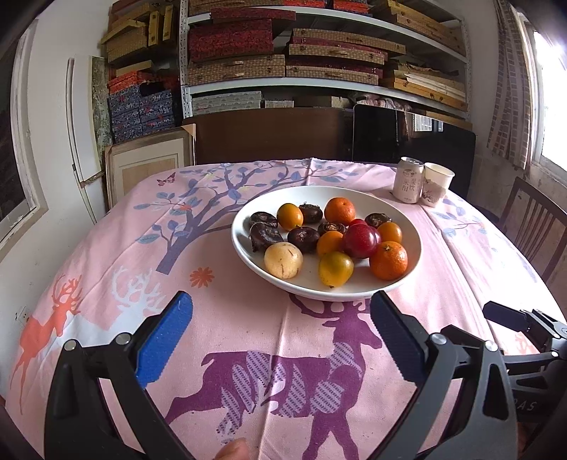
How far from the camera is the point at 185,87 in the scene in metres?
0.923

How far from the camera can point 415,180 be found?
0.376 meters

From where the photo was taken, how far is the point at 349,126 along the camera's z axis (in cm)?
105.7

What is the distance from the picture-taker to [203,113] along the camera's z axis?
1047 mm

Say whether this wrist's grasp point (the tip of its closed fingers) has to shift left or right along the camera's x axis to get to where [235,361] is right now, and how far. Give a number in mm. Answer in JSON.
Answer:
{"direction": "left", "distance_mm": 39}

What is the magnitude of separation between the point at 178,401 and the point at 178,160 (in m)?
1.178

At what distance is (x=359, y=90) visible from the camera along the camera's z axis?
97.8cm

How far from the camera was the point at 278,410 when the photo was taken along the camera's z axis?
127 millimetres

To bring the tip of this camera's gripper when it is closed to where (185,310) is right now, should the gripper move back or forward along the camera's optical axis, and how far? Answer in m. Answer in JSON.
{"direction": "back", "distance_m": 0.030}

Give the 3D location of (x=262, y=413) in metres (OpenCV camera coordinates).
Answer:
(-0.014, 0.140, 0.125)

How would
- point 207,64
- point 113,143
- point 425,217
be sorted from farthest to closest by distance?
point 113,143 → point 207,64 → point 425,217

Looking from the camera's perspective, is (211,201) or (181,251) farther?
(211,201)

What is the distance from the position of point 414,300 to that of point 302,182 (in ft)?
1.133

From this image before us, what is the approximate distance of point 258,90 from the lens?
1041 mm

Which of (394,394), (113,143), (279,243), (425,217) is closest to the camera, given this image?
(394,394)

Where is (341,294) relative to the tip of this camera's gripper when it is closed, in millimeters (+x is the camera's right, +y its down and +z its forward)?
(53, 19, 47)

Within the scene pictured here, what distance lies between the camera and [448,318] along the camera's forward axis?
180 mm

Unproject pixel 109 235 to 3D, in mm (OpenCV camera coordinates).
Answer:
(-307, 5, 304)

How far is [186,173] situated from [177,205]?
174mm

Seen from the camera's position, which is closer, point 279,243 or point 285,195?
point 279,243

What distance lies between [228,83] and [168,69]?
0.765 metres

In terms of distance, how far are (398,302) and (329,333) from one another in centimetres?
9.0

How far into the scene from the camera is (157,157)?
1.039m

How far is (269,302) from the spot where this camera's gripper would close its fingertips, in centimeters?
9.8

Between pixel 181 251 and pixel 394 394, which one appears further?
pixel 181 251

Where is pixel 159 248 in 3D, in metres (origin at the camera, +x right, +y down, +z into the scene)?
(-0.182, 0.024, 0.291)

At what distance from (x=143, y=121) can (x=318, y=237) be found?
139.1cm
